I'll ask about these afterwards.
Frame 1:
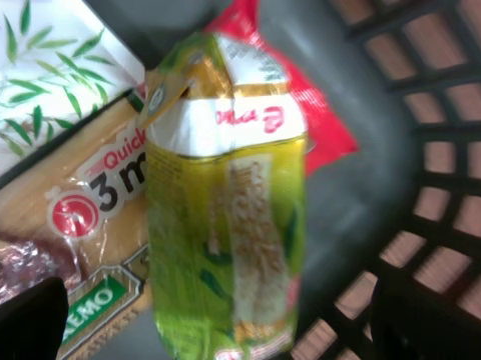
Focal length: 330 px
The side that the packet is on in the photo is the left.
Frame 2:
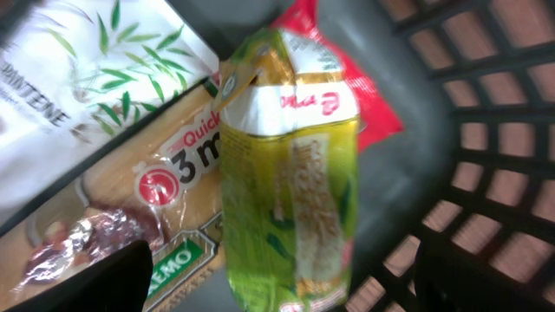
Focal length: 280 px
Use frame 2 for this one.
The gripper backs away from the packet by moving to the right.
